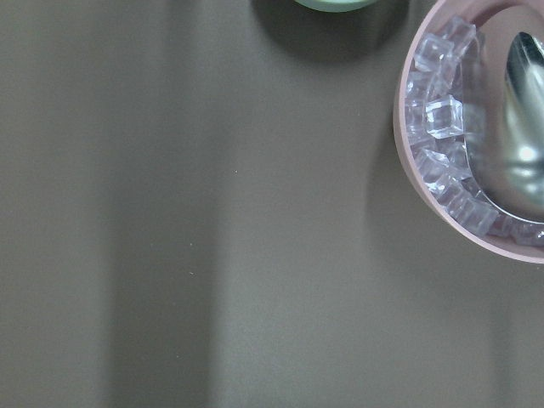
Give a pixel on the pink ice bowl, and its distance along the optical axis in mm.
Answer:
(444, 117), 280 mm

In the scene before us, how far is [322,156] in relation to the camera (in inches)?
13.37

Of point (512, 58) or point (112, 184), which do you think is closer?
point (512, 58)

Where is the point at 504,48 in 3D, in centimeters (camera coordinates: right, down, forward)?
(15.9, -10.7, 27.0)

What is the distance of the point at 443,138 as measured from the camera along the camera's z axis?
0.919 ft

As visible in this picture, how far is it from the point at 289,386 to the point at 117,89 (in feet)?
0.977

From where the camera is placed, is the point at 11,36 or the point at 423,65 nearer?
the point at 423,65

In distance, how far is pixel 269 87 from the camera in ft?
1.109

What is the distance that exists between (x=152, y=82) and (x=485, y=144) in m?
0.265

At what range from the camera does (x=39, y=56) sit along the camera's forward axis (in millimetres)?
337

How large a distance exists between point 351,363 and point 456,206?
0.166 meters

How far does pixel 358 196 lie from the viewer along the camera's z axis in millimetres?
340

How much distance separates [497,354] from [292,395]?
0.184 metres

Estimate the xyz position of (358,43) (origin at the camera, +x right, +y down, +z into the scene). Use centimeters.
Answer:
(7.3, -13.6, 33.7)

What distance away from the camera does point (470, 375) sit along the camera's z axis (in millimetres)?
345

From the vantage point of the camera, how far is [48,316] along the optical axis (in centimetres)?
34.3

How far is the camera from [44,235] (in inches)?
13.42

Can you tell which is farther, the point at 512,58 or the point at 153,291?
the point at 153,291
